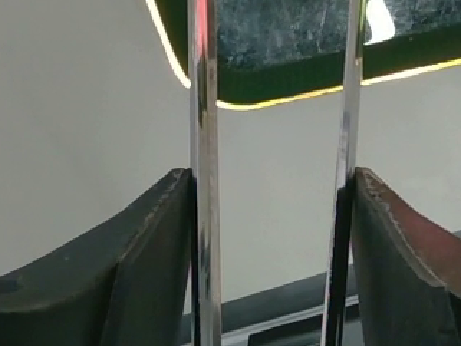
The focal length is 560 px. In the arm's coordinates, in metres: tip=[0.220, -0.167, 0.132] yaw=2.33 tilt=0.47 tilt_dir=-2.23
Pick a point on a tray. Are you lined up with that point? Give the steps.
Tray: pixel (280, 22)
Going straight down, the gripper lands at: (293, 48)
Offset right in the image: about -0.006 m
Offset up in the image: about 0.013 m
Image right, in the arm's axes = (cos(yaw), sin(yaw)) = (cos(2.33), sin(2.33)) = (-0.688, 0.725)
Image up, in the arm's axes = (-sin(yaw), cos(yaw)) = (-0.725, -0.688)
Move = offset right * image right + offset up * image up = -0.006 * (-0.688, 0.725) + 0.013 * (-0.725, -0.688) = (-0.005, -0.013) m
Target = tip + move = (0.220, -0.167) + (-0.005, -0.013) = (0.215, -0.180) m
Length of the move = sqrt((-0.005)^2 + (-0.013)^2) = 0.014 m
Lined up (within 0.02 m)? 0.014 < 0.02, so yes
